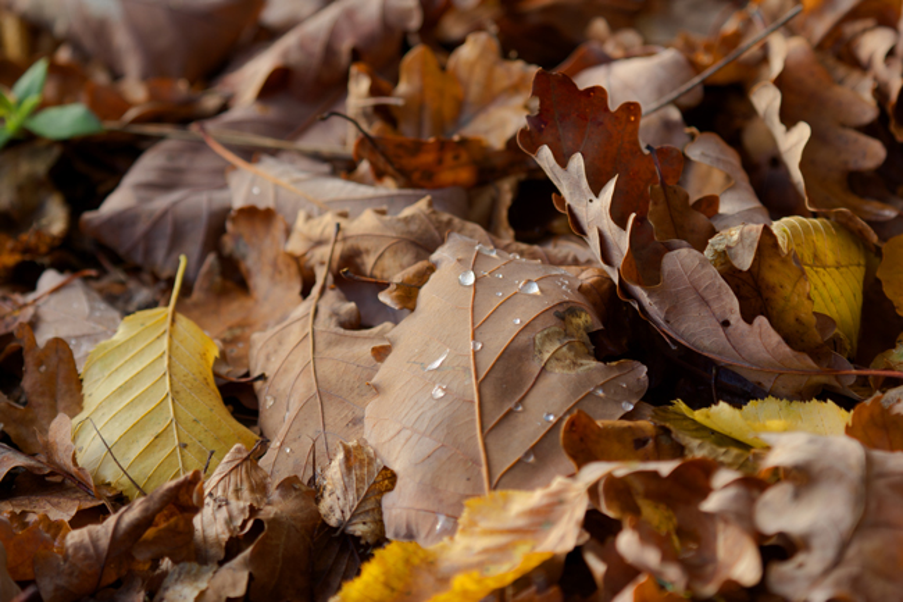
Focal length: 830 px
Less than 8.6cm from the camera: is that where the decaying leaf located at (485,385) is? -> No
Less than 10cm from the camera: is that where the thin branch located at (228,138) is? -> No
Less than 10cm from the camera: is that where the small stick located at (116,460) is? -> No
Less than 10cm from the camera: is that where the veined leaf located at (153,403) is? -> No
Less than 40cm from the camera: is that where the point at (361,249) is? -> Yes
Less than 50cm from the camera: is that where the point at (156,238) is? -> Yes
